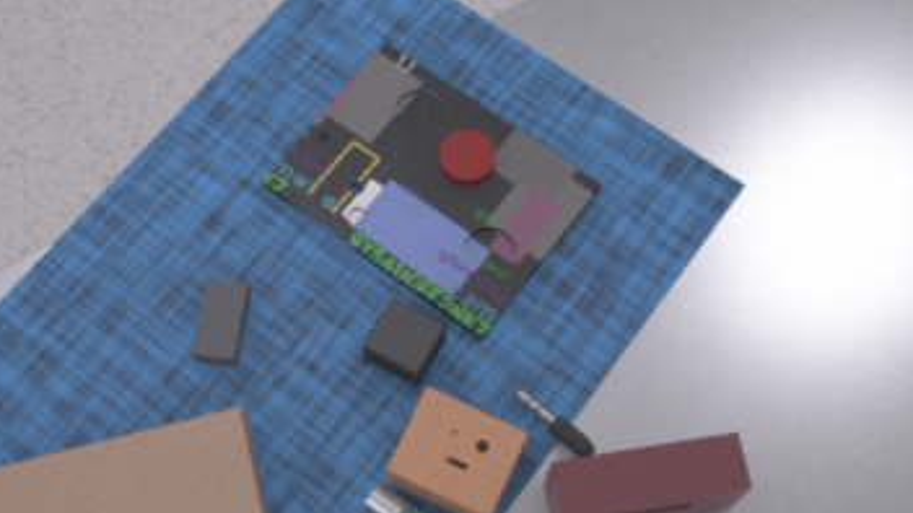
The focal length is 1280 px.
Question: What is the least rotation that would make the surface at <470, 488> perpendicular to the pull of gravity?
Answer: ~1 deg

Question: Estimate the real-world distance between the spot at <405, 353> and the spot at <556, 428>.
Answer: ~10.4 centimetres

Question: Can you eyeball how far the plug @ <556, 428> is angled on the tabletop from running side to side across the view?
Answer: ~41 deg

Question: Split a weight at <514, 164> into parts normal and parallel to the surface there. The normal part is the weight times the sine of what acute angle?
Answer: ~90 deg

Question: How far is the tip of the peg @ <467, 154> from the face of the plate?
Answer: ~1.0 centimetres

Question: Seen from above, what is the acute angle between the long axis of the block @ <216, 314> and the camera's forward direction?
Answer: ~5 deg

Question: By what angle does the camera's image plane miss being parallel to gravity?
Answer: ~68 deg

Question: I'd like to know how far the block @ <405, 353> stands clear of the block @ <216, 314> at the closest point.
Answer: ~8.0 centimetres

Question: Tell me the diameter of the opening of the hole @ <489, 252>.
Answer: ~3.5 centimetres

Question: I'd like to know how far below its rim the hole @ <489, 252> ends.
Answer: ~0.6 centimetres

